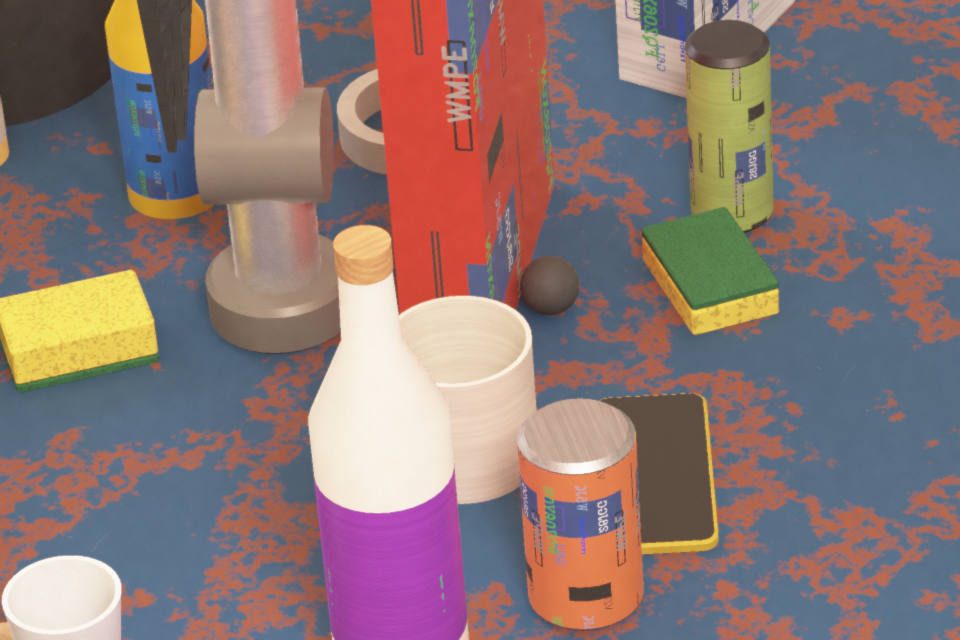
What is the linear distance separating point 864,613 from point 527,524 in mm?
200

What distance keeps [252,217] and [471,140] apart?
17.1cm

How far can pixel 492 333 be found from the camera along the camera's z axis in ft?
8.18

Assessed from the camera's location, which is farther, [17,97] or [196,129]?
[17,97]

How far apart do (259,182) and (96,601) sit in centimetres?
32.4

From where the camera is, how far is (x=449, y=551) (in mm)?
2270

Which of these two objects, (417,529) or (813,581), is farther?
(813,581)

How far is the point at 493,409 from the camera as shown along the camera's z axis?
2432mm

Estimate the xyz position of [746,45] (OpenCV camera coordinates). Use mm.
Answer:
(166, -171, 2598)

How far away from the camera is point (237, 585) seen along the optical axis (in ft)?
7.94

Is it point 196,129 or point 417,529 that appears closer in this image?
point 417,529

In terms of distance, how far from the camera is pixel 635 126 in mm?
2772

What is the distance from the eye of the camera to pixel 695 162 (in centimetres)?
264.5

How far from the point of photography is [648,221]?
2685 mm

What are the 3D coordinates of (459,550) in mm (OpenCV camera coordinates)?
(-11, 126, 2286)

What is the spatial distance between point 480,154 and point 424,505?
30.7 cm

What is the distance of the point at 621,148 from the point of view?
275.3cm
